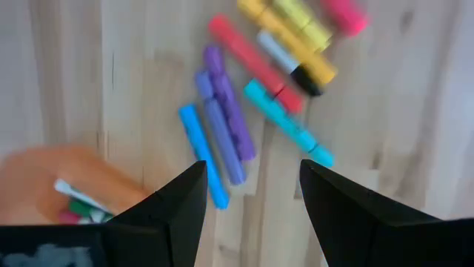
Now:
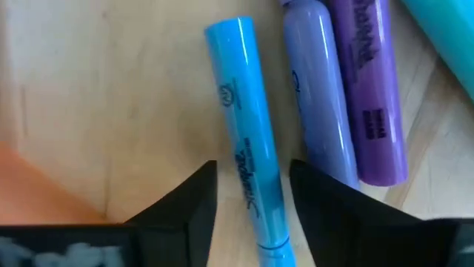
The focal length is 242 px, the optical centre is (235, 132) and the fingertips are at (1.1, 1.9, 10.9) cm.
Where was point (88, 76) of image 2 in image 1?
[136, 129]
